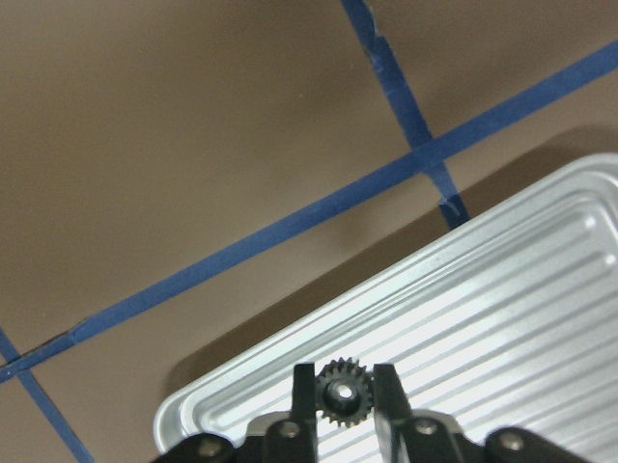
What distance separates the spot at (441,262) from the camera, in millimetres? Leave out the unit.
Answer:
202
Who is nearer to the camera, the spot at (474,96) or the spot at (283,300)?
Answer:
spot at (474,96)
Is the ribbed silver tray near (502,327) in excess of 100 mm from the lens?
Answer:
yes
Along the viewing direction, how far away is the spot at (499,204), in millimetres? Leave out the unit.
Answer:
190
Tell me the distance between the camera and the spot at (322,189). Use millimetres. Leave out the unit.
Answer:
202
Tell me the distance between the camera and the spot at (589,111). Use millimetres. Leave out the unit.
Answer:
181
